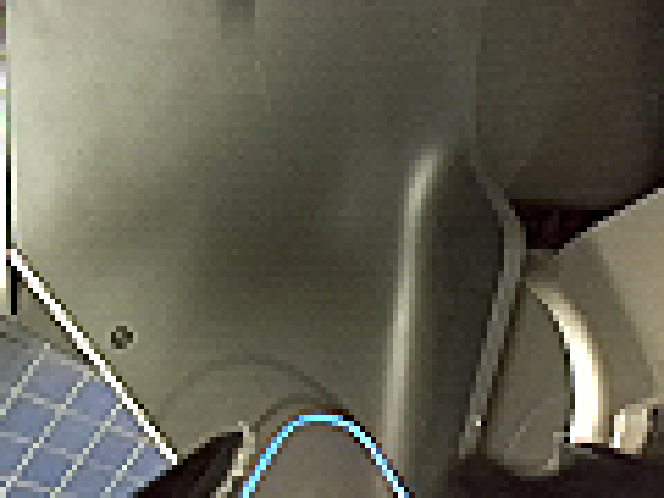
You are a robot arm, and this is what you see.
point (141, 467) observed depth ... 60 centimetres.
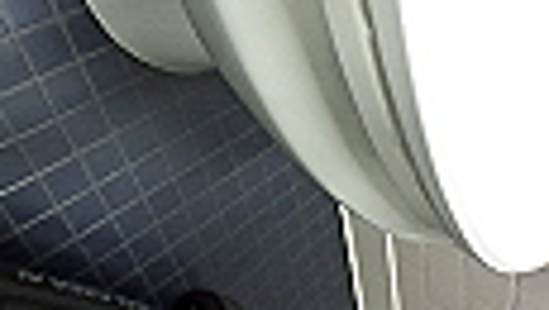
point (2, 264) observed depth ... 34 centimetres.
